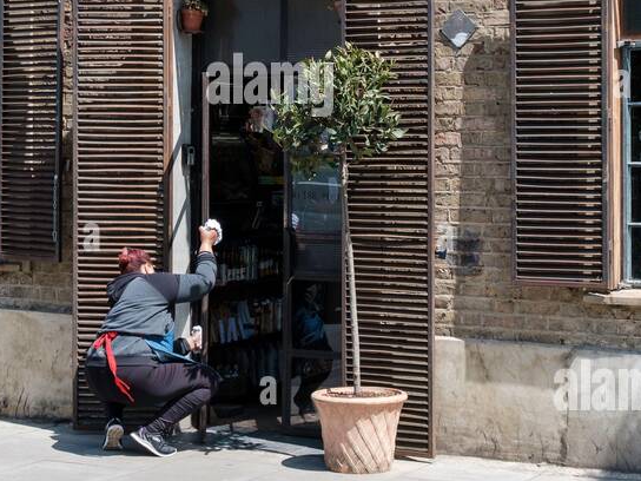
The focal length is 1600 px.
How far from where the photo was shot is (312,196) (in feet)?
36.7

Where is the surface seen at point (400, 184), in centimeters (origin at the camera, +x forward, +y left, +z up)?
(1044, -52, 37)

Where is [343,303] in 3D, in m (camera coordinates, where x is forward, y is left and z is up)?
(10.52, -0.15, -0.41)

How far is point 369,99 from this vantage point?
9971 millimetres

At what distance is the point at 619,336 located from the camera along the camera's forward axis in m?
9.94

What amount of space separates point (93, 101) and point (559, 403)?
152 inches

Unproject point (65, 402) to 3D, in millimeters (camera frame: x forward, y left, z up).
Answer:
(11818, 1882, -1193)

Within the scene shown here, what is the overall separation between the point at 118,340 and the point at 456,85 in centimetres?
278

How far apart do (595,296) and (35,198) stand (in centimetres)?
418

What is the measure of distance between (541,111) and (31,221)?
3952mm

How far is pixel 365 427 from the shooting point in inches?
395

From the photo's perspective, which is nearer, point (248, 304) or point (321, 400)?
point (321, 400)

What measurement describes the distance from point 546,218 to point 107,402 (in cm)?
318

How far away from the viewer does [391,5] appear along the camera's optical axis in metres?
10.4

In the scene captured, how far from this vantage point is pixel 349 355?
34.9 ft

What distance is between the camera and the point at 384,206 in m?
10.5

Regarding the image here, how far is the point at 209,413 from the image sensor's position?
37.9ft

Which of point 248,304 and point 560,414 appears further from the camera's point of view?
point 248,304

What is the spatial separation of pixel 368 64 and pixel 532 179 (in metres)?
1.27

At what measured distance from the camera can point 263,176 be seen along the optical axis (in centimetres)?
1196
